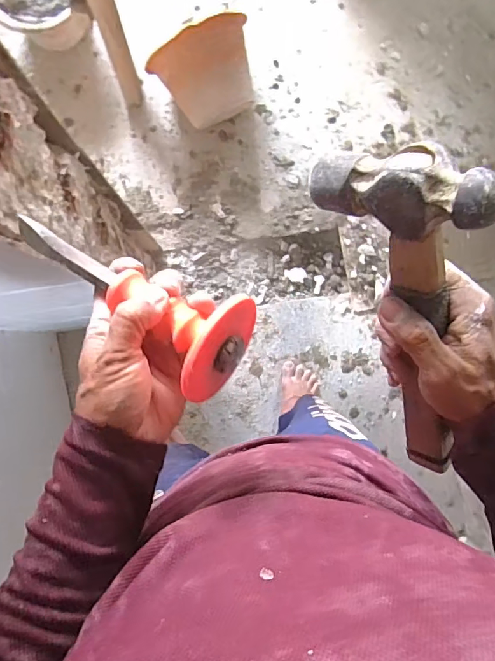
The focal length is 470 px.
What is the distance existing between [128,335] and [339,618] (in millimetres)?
200

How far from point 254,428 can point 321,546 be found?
103.9cm

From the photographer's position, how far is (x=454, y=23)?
49.45 inches

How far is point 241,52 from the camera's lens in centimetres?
113.2

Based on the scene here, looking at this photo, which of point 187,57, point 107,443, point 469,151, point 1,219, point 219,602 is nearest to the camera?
point 219,602

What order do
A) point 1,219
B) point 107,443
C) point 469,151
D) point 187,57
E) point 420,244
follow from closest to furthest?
1. point 420,244
2. point 107,443
3. point 1,219
4. point 187,57
5. point 469,151

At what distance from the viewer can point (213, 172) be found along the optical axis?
1294 mm

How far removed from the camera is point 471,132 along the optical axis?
1266mm

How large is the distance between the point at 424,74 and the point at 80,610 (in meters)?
1.40

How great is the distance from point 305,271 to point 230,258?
0.21 m

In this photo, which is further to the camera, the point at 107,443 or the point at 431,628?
the point at 107,443

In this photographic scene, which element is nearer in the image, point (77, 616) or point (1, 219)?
point (77, 616)

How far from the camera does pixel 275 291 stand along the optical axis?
131.4cm

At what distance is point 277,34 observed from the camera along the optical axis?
1287 millimetres

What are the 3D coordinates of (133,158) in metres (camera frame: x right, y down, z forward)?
(-0.290, -0.434, 1.293)

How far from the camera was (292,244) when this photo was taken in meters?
1.31

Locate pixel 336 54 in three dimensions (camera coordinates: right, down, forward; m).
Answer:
(0.232, -0.694, 1.272)

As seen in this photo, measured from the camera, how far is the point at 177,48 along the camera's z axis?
1102mm

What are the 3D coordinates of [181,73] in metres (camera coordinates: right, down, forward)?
(-0.142, -0.564, 1.130)

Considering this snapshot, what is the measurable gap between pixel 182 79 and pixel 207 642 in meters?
1.17

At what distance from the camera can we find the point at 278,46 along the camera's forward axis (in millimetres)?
1288

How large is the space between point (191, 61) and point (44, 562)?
108.8cm

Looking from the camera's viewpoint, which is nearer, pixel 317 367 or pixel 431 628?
pixel 431 628
